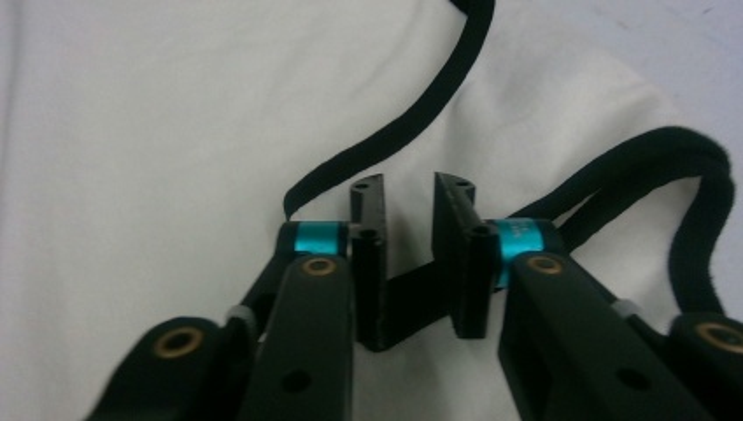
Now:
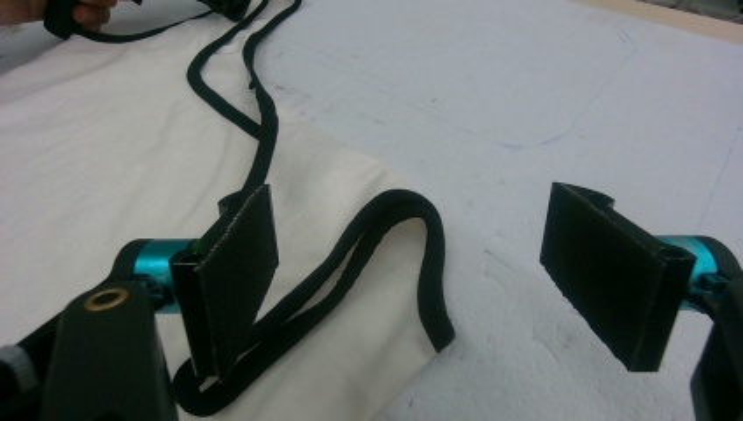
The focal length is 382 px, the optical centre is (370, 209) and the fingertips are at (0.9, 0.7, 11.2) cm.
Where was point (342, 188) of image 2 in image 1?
[585, 104]
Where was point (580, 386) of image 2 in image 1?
out of view
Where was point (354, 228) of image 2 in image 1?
[604, 170]
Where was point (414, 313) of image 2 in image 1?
[666, 296]
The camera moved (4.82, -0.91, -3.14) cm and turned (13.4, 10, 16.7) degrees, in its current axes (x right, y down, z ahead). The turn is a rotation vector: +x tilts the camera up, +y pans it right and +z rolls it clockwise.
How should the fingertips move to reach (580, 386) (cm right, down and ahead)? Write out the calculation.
In image 1: out of view, so can't triangulate
Depth ≈ 12.7 cm
Right of the camera = (x - centre x) · depth / focal length = (580 - 370) · 12.7 / 382 = 7.0 cm
Down from the camera = (y - centre y) · depth / focal length = (386 - 209) · 12.7 / 382 = 5.9 cm
Offset = (right, down, depth) - fingertips = (7.0, 5.9, 12.7) - (0.9, 0.7, 11.2) = (6.1, 5.2, 1.5) cm
Is that point where the fingertips would close? no
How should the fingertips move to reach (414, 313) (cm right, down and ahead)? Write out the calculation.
In image 1: (666, 296)
Lens distortion: small
Corrected for the turn = (666, 296) rotated by (-13.4, -10, -16.7) degrees = (607, 302)
Shift in x = 607 - 414 = 193 px
Pixels from centre = 607 - 370 = 237 px
Depth = (focal length · move right - pixels from centre · move ahead) / shift = (382 · 4.82 - 237 · (-3.14)) / 193 = (1841.24 - (-744.18)) / 193 = 2585.42 / 193 = 13.4 cm
Right of the camera = (x - centre x) · depth / focal length = (414 - 370) · 13.4 / 382 = 1.5 cm
Down from the camera = (y - centre y) · depth / focal length = (313 - 209) · 13.4 / 382 = 3.6 cm
Offset = (right, down, depth) - fingertips = (1.5, 3.6, 13.4) - (0.9, 0.7, 11.2) = (0.6, 2.9, 2.2) cm
Is that point where the fingertips would close? no
